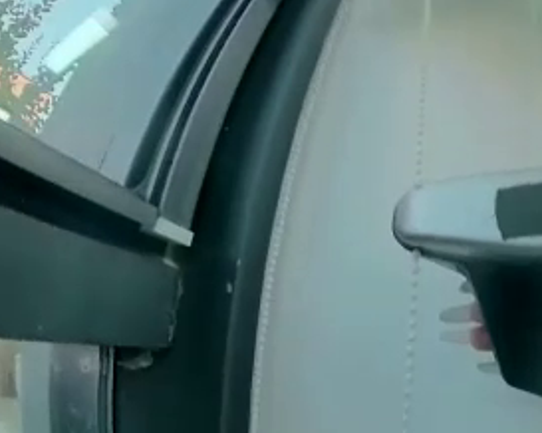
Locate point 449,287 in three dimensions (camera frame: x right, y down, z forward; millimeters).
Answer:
(118, 44, 174)

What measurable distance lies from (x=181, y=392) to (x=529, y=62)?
0.404 meters

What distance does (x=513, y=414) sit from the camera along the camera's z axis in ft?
0.385

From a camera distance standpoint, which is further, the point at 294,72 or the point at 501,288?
the point at 294,72

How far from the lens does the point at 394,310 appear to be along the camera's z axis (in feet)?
0.606

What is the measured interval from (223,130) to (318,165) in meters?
0.091

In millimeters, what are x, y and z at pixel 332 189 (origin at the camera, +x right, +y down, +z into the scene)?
(48, -23, 248)

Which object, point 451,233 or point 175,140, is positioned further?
point 175,140

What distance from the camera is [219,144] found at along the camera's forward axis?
28.4 centimetres

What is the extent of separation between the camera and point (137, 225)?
8.24 inches

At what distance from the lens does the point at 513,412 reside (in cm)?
11.8

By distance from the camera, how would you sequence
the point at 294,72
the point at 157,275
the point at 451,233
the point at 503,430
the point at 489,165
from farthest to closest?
the point at 294,72
the point at 157,275
the point at 489,165
the point at 503,430
the point at 451,233

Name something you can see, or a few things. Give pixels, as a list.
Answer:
- faint chain strand (411, 336)

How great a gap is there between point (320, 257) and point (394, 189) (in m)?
0.076

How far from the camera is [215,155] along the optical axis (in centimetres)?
28.0

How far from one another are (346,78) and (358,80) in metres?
0.014

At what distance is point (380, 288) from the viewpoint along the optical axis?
195 mm

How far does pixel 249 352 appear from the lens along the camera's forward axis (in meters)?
0.215
